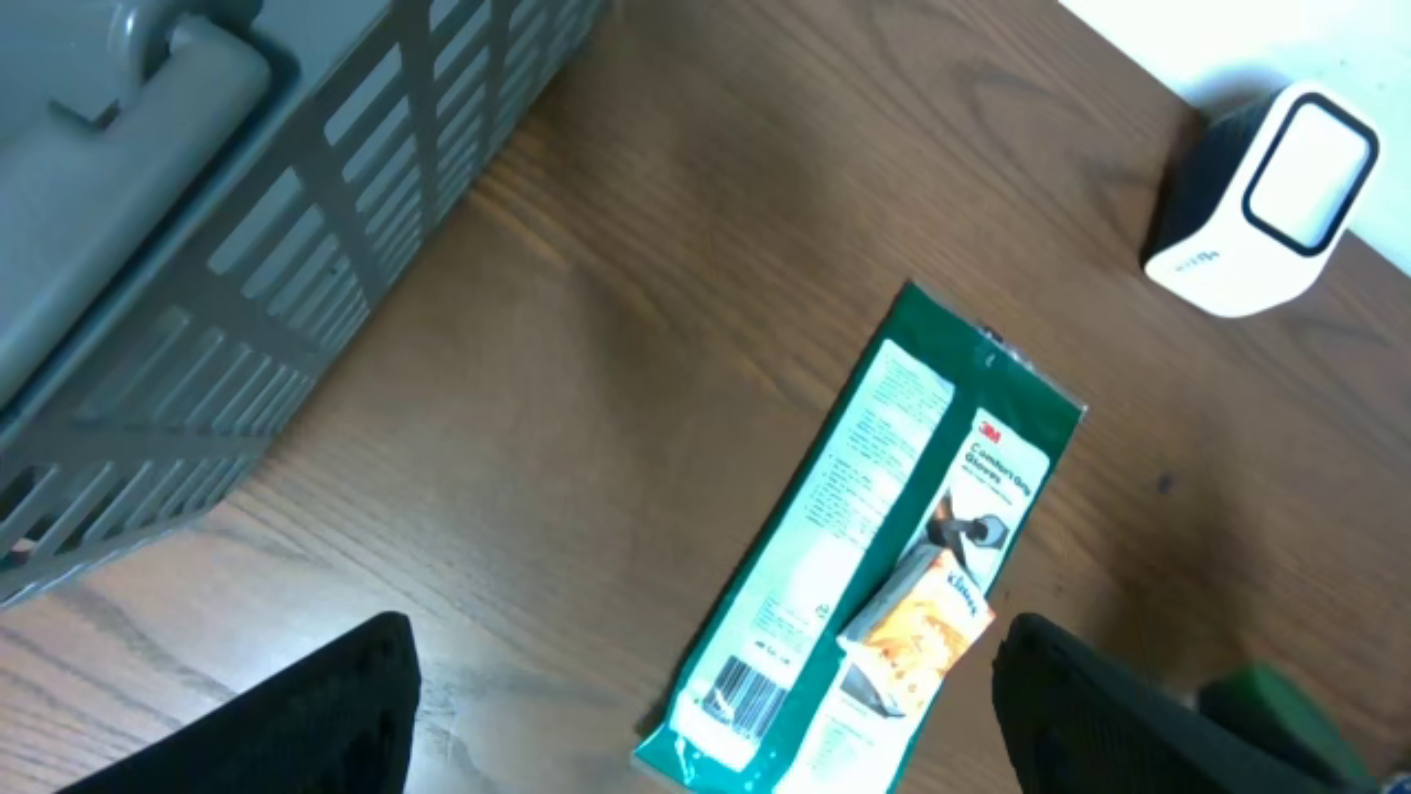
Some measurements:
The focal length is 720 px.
Along the camera's axes, how far is it from the barcode at 741,704 to the green packet at 949,426 in each of left/right, up/down and forward/back?
(A) 12.3 cm right, 13.8 cm down, 5.5 cm forward (B) 12.3 cm right, 13.8 cm up, 5.5 cm forward (C) 12.3 cm left, 13.8 cm up, 5.5 cm forward (D) 12.3 cm left, 13.8 cm down, 5.5 cm forward
=> (B) 12.3 cm right, 13.8 cm up, 5.5 cm forward
is the barcode less than 2 cm across
(A) Yes (B) No
=> (B) No
